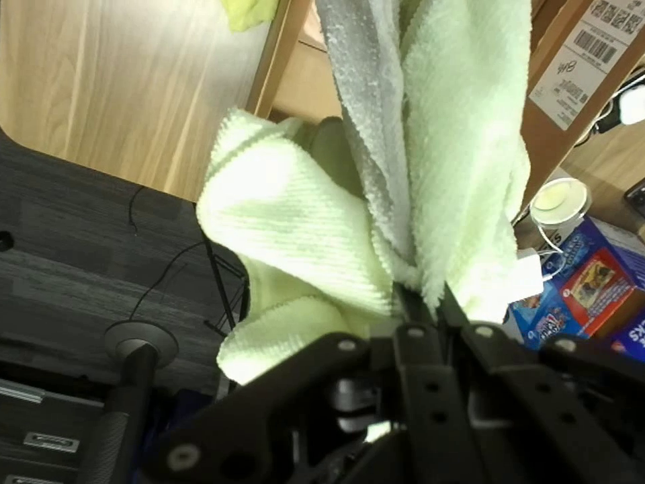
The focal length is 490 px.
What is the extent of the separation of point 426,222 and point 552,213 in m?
0.76

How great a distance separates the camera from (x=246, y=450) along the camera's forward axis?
0.287 ft

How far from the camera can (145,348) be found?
2.17m

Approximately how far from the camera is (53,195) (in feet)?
5.66

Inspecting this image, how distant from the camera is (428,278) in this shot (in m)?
0.15

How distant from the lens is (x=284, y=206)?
160 millimetres

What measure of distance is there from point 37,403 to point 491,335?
7.759 feet

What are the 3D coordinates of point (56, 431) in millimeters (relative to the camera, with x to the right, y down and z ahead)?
(-1071, 762, 1999)

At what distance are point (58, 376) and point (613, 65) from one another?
98.22 inches

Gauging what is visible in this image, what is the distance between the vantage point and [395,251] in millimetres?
156

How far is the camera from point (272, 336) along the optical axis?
15.5 centimetres

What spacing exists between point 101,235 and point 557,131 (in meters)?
1.68

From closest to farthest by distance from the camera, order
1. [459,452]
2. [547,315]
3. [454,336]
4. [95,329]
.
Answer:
1. [459,452]
2. [454,336]
3. [547,315]
4. [95,329]

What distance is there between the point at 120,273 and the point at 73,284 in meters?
0.20

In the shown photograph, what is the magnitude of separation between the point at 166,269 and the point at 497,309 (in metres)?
1.93

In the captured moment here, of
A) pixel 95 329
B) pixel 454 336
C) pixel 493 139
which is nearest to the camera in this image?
pixel 454 336

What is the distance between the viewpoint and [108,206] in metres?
1.77

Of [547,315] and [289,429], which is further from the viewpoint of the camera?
[547,315]

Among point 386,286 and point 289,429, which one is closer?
point 289,429

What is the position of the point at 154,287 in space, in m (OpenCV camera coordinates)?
(-0.687, 0.186, 2.027)

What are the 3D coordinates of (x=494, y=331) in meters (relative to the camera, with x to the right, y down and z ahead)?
(0.045, 0.023, 0.127)

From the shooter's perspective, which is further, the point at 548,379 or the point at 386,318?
the point at 386,318

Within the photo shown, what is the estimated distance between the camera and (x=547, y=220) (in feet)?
2.71
